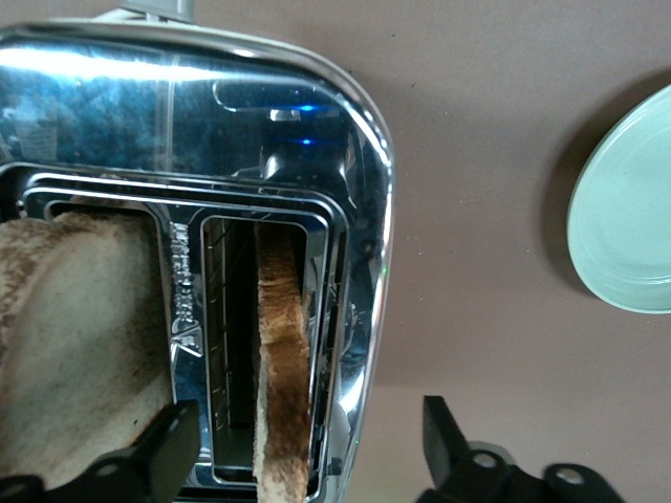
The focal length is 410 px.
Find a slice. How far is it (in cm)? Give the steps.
Location: (283, 393)
Opposite edges: (259, 363), (309, 363)
Apparent size = 309 - 259 = 50 px
Physical size ≈ 1.6 cm
Distance = focal length · physical size / apparent size = 410 · 1.6 / 50 = 13.1 cm
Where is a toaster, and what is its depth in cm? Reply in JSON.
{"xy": [213, 131], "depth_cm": 12.3}
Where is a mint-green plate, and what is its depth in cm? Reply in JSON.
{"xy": [621, 203], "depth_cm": 32.1}
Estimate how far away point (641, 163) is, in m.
0.307
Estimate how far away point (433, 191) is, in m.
0.322
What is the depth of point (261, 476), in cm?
12.9
